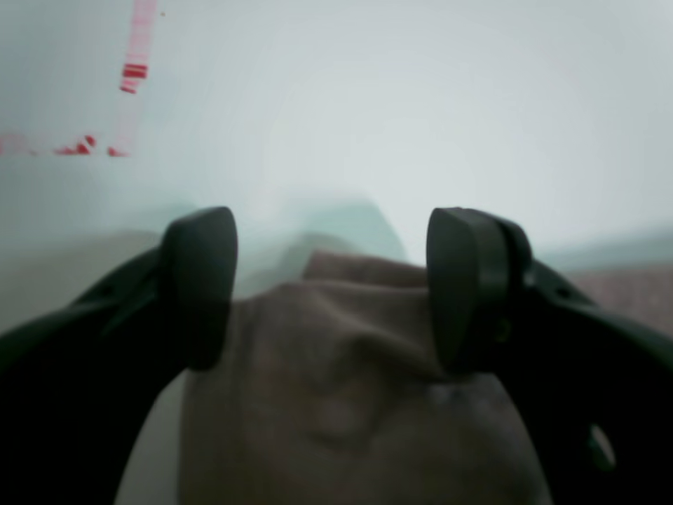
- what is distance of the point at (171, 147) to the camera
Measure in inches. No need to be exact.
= 6
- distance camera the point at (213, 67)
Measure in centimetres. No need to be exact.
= 16
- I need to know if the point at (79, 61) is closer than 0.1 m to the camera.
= No
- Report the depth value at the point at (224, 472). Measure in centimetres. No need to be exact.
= 10
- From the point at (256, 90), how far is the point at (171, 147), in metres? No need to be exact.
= 0.04
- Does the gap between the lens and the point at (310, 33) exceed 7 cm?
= Yes
